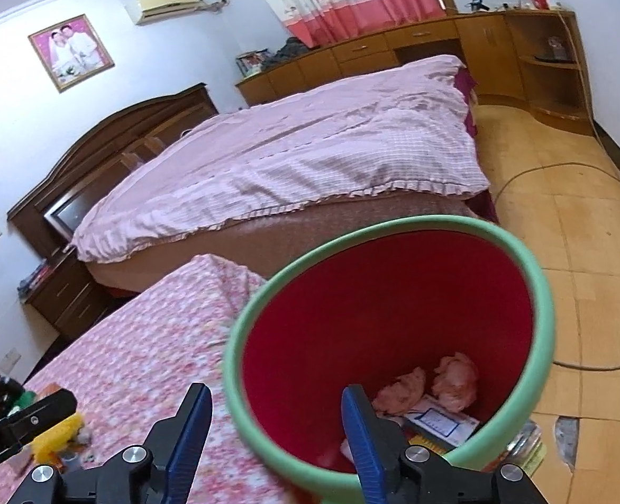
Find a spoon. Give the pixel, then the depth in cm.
I can't spot any spoon.
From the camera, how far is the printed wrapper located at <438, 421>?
33.1 cm.
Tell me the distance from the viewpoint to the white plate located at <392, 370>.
I can't answer that: there isn't a white plate in the photo.
